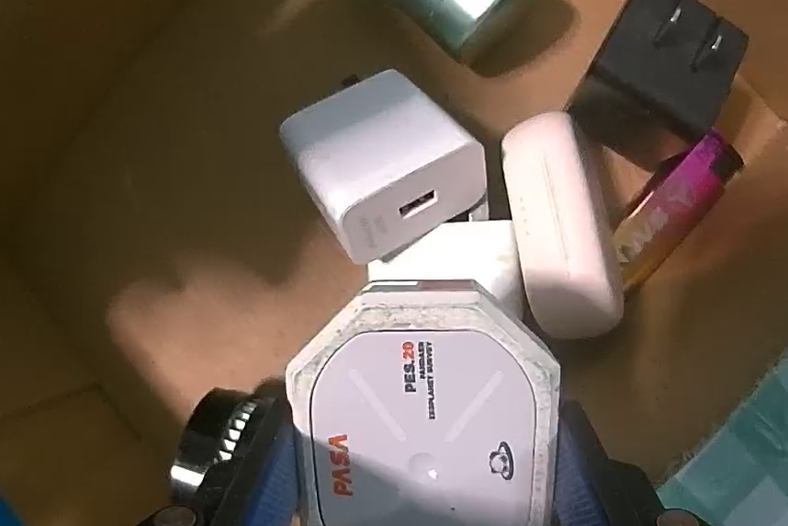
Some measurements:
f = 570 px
Say the black plug @ column 670, row 63 is blown rightward. Does it drift toward the edge or the middle of the image? the edge
Drag the black plug @ column 670, row 63 horizontally toward the nearest side edge of the frame. Which of its sides is at the back, left or right? left
For someone standing opposite the camera and facing it, is the white charger @ column 381, row 165 to their left or right of the pink lighter @ column 680, row 201? right
If the pink lighter @ column 680, row 201 and the white charger @ column 381, row 165 exchange spots in this image, where does the pink lighter @ column 680, row 201 sit relative to the white charger @ column 381, row 165, left or right? left
